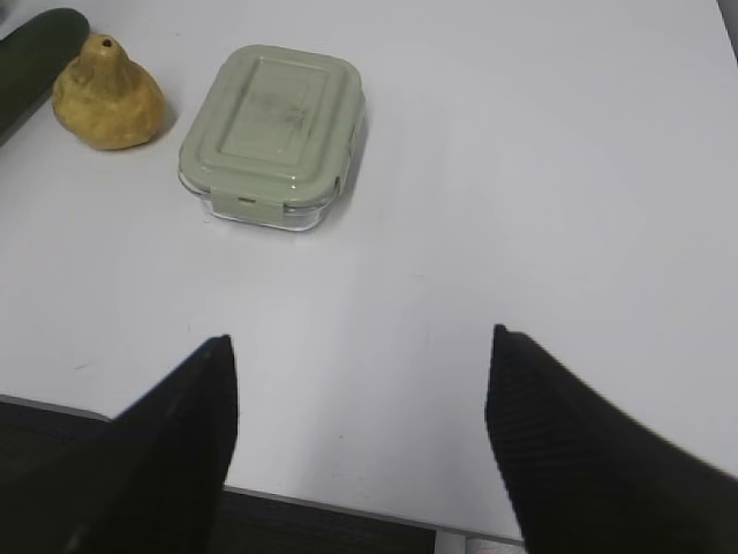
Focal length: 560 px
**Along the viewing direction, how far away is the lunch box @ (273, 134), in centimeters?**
It's about 37.7 cm away.

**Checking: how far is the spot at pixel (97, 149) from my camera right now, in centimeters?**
Approximately 43.4 cm.

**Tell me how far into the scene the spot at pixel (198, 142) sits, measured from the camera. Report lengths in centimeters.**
36.9 cm, roughly.

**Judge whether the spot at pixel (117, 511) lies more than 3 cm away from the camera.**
yes

